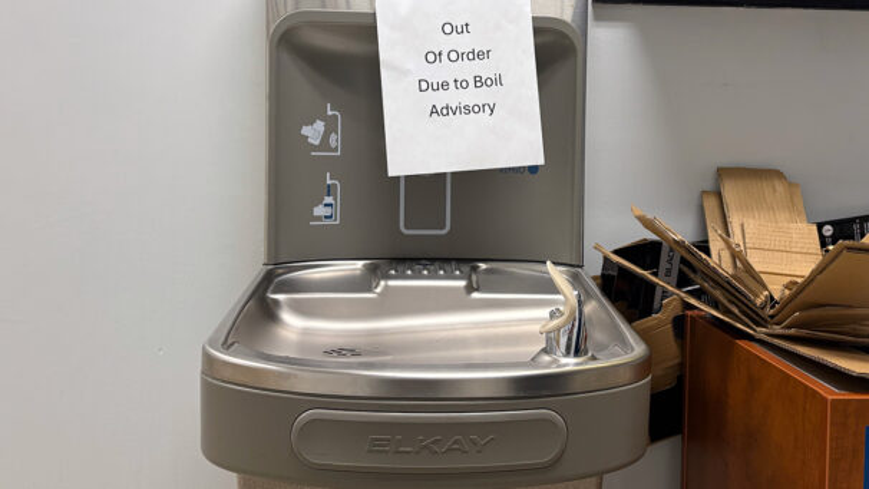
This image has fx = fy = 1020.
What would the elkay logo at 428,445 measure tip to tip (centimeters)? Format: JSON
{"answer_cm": 12.5}
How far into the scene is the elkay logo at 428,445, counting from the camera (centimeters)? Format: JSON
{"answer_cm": 102.3}
